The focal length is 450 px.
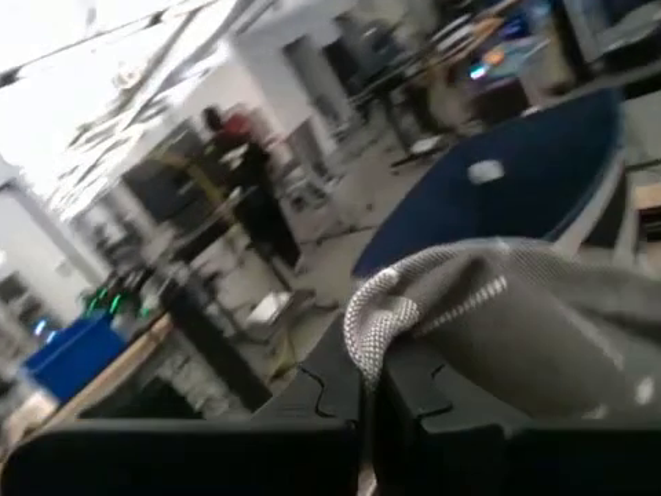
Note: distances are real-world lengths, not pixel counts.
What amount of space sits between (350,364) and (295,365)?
3.032 meters

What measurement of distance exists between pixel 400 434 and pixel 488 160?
0.791 meters

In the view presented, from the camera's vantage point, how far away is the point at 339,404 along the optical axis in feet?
0.200

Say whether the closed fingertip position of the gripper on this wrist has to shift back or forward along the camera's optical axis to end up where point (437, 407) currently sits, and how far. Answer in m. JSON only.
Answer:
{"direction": "back", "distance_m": 0.049}

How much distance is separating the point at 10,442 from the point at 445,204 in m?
2.388

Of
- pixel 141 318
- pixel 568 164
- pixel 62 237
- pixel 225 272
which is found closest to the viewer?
pixel 568 164

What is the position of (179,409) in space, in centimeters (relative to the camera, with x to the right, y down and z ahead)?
(-90.4, 96.9, 263.1)

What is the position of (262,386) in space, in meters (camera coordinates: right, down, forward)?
(-0.338, 0.685, 2.192)

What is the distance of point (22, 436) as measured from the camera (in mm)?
2053

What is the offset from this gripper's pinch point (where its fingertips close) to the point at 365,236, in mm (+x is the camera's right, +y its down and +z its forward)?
(330, -133, 4260)

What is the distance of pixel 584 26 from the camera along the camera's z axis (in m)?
0.999

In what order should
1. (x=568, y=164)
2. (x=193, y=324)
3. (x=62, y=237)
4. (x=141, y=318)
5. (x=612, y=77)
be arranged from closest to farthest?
(x=568, y=164) → (x=612, y=77) → (x=193, y=324) → (x=141, y=318) → (x=62, y=237)

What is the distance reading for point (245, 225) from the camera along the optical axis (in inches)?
128.39

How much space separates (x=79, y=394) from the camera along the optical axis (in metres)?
2.157

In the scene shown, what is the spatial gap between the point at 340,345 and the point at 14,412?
3000 millimetres

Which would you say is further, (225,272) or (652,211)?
(225,272)

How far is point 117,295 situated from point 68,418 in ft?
2.924

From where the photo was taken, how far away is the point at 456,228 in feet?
2.575

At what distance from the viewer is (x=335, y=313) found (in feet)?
11.065

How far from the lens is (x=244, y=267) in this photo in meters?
4.143

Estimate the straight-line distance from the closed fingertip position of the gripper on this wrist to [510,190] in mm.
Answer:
760

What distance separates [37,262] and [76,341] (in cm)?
116.6

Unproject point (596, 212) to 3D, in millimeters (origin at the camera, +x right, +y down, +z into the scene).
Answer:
(274, -36, 463)

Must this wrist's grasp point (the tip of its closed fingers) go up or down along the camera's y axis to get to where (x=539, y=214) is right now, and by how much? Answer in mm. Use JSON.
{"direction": "up", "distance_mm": 78}

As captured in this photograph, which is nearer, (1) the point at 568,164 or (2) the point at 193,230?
(1) the point at 568,164

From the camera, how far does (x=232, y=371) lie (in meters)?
2.103

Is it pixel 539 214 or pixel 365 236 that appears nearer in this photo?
pixel 539 214
